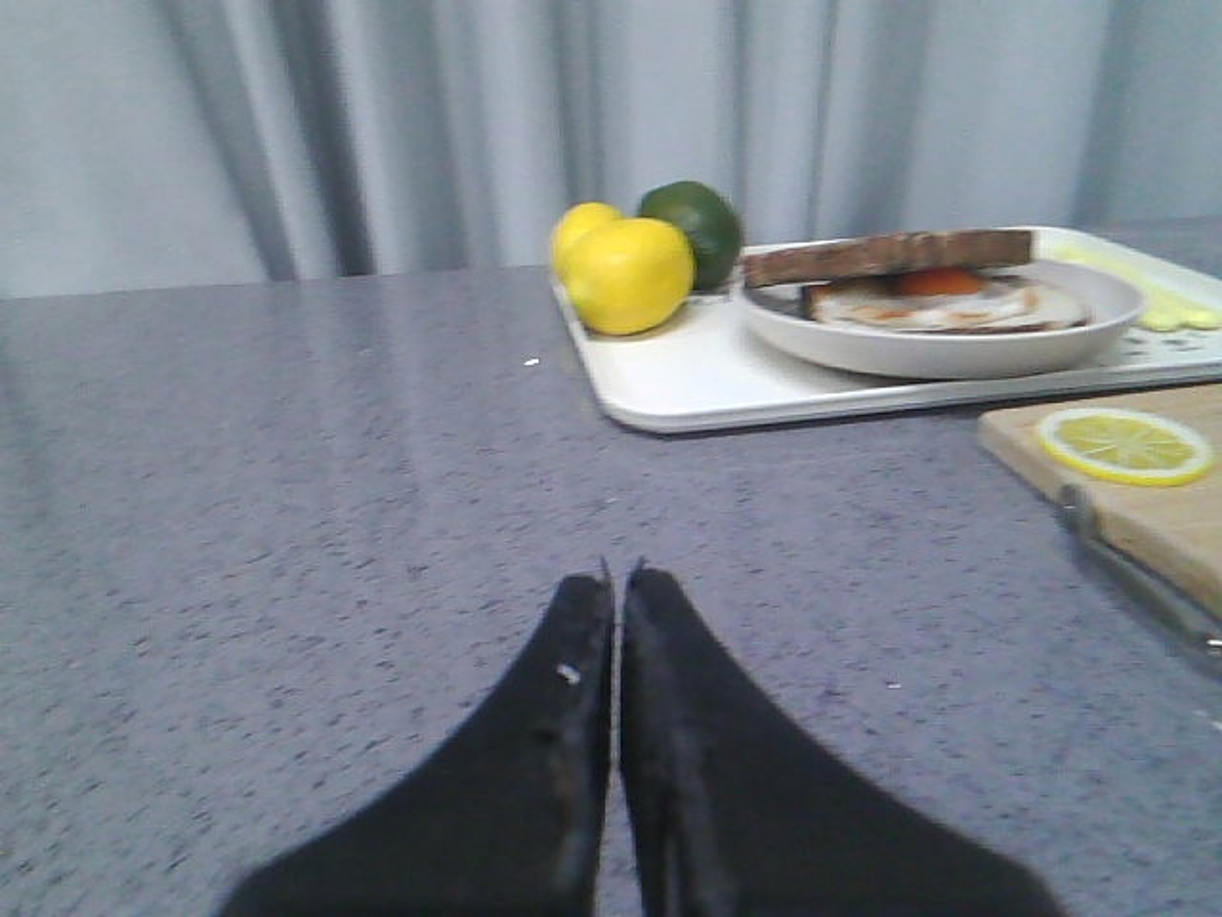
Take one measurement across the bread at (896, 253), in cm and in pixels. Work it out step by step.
Actual size ~ 14.8 cm
Edge pixels: (742, 266), (1032, 243)
Apparent size = sqrt((1032 - 742)**2 + (266 - 243)**2) = 291 px
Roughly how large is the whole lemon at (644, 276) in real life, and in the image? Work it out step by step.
Actual size ~ 7.4 cm
Edge pixels: (568, 276), (694, 276)
Apparent size = 694 - 568 = 126 px
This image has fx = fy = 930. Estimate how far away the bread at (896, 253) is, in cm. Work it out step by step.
Depth = focal length * actual size / apparent size = 930 * 14.8 / 291 = 47.3 cm
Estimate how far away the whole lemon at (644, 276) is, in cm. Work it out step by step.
Depth = focal length * actual size / apparent size = 930 * 7.4 / 126 = 54.6 cm
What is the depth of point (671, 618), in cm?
10.3
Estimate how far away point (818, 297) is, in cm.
48.2
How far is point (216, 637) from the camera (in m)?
0.295
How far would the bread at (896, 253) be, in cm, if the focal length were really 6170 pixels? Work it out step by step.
Depth = focal length * actual size / apparent size = 6170 * 14.8 / 291 = 313.8 cm
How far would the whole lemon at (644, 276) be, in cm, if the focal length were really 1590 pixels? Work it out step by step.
Depth = focal length * actual size / apparent size = 1590 * 7.4 / 126 = 93.4 cm
